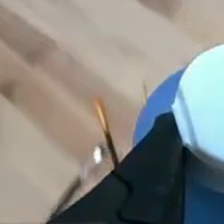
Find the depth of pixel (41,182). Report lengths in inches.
approximately 18.9 inches
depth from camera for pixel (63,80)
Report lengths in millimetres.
approximately 511 millimetres
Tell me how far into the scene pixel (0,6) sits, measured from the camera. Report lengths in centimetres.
approximately 56.9 centimetres
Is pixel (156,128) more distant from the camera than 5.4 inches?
nope
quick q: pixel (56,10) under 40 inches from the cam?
yep
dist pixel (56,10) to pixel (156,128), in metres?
approximately 0.469 metres
